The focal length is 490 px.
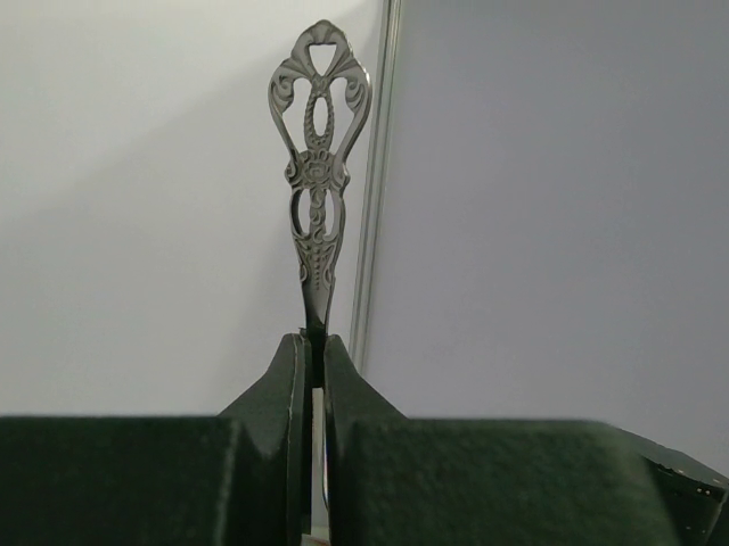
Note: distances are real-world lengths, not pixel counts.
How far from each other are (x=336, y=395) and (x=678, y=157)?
79.6 cm

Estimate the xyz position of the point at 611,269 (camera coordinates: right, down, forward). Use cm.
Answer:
(37.5, -0.6, 78.0)

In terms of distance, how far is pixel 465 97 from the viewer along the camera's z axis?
0.910 metres

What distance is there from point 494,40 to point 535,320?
1.611 ft

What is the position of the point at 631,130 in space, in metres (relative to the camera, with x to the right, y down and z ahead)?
(0.394, -0.212, 0.760)

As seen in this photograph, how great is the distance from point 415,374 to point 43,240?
69.4cm

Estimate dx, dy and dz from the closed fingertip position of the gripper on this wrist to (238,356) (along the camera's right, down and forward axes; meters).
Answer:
(-0.201, 0.122, 0.670)

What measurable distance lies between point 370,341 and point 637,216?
54.0cm

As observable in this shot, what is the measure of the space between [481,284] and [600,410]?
27.4 cm

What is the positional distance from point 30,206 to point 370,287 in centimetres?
65.7

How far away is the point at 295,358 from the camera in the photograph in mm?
116

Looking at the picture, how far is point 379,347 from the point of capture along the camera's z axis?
103.5 cm

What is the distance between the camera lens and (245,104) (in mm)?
749

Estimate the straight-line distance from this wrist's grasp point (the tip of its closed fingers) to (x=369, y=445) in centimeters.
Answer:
11.6

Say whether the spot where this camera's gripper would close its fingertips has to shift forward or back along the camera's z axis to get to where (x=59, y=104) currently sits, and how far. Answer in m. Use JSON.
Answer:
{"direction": "forward", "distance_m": 0.391}

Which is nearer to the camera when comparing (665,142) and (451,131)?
(665,142)

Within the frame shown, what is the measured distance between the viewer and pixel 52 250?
0.558 meters

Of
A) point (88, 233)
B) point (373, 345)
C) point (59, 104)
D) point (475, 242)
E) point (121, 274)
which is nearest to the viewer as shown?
point (59, 104)

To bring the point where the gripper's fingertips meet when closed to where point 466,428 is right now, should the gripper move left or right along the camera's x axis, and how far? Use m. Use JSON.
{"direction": "right", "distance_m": 0.022}

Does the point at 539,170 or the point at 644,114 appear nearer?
the point at 644,114

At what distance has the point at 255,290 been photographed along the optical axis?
0.826 metres

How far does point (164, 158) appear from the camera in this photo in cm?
65.4

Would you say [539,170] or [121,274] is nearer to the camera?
[121,274]

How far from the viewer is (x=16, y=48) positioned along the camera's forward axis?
0.498 metres

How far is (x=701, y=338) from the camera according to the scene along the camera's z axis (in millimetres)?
717

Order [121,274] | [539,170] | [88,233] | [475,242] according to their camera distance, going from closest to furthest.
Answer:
[88,233], [121,274], [539,170], [475,242]

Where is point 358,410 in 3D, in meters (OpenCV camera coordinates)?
(-0.001, 0.024, 0.086)
